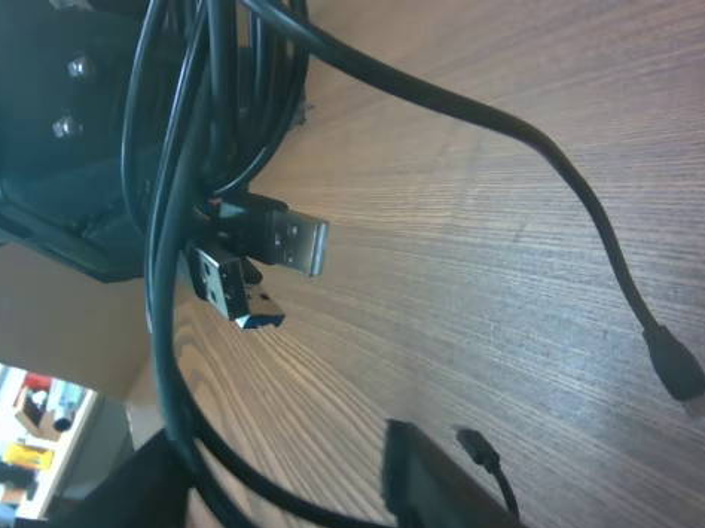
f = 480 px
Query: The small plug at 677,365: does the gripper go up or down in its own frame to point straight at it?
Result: You'd move down.
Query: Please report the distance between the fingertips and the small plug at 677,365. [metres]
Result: That's about 0.173 m.
